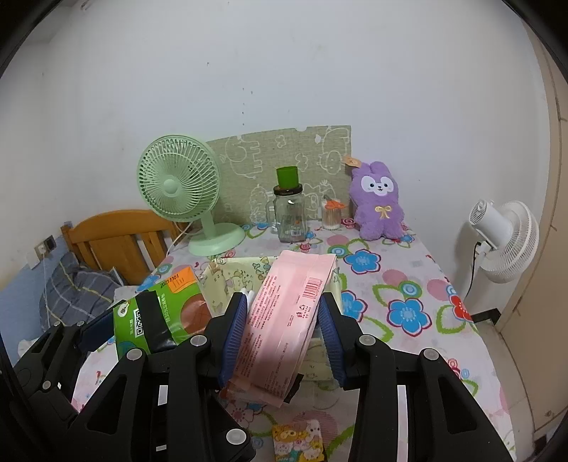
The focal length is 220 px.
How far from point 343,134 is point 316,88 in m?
0.15

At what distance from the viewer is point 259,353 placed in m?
0.10

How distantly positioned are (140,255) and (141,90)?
68.0 centimetres

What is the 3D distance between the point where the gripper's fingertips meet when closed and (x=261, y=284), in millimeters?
226

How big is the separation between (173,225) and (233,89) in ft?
1.60

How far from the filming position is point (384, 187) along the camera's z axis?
0.51 m

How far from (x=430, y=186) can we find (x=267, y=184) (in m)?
0.53

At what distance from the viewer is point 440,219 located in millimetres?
624

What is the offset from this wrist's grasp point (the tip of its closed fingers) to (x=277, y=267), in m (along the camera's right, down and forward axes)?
(-0.004, -0.021, 0.008)

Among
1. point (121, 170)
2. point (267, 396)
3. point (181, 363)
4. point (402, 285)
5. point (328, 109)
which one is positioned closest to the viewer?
point (181, 363)

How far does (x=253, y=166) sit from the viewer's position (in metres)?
0.62

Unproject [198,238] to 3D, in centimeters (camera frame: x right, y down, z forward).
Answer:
(-24.8, -1.6, 61.6)

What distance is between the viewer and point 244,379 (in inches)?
3.74

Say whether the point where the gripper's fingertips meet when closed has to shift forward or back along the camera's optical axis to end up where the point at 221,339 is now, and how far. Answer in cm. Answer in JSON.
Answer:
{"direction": "back", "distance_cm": 5.0}

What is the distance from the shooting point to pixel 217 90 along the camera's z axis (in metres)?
0.51

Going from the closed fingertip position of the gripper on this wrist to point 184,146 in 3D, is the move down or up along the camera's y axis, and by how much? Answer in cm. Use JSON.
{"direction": "up", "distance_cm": 24.2}

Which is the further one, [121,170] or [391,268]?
[121,170]

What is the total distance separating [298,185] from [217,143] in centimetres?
29.6

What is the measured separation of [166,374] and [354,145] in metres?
0.65

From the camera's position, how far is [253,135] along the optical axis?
1.892ft

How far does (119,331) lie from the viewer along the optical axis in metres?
0.11

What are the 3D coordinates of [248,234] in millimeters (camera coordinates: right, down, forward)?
(-100, -28, 649)

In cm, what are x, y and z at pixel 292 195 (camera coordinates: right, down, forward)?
(2.4, -11.2, 50.6)

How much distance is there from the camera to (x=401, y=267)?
1.360 ft

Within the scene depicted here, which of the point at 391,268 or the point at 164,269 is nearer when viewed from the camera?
the point at 391,268

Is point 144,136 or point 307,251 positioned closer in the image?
point 307,251

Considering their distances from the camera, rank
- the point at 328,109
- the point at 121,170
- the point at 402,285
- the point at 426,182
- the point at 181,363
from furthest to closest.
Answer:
the point at 121,170, the point at 426,182, the point at 328,109, the point at 402,285, the point at 181,363
